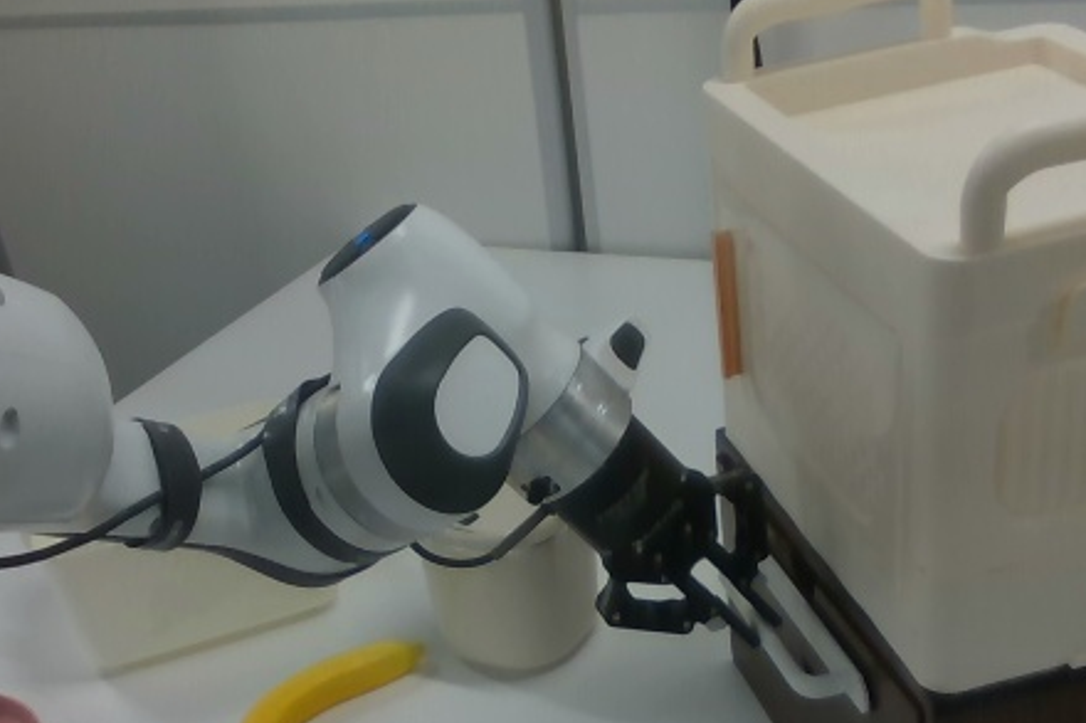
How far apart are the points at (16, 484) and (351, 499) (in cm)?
19.9
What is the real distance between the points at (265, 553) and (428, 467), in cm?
12.6
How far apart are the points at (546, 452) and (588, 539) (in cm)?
7.6
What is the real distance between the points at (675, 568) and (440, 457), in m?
0.223
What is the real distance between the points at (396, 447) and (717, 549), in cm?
25.7
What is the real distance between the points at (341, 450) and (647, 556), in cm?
23.4
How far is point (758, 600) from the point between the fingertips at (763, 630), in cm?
3.0
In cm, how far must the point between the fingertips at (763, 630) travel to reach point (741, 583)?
4.8
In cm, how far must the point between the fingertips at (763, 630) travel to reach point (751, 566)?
5.1
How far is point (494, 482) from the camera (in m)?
0.770
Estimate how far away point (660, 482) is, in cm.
86.9
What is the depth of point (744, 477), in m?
0.907
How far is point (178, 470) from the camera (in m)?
0.770
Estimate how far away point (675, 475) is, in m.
0.879
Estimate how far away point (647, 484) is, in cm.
86.5
